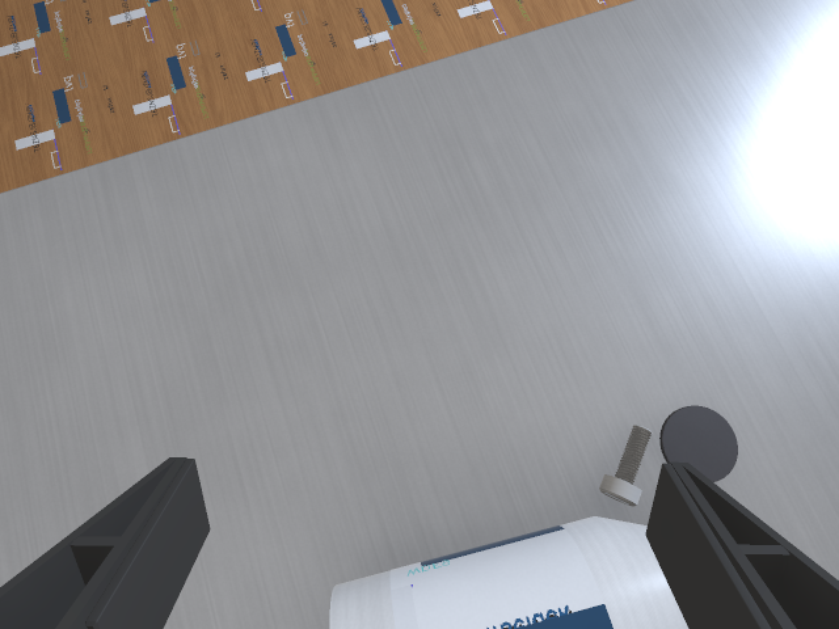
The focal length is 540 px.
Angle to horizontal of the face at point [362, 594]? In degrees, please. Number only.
67
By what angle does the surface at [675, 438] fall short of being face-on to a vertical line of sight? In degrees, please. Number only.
0
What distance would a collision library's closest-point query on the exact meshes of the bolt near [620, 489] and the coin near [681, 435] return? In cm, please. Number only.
0.6
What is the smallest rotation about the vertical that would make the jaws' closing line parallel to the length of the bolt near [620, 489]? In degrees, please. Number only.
65
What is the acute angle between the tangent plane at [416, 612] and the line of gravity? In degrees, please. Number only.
47
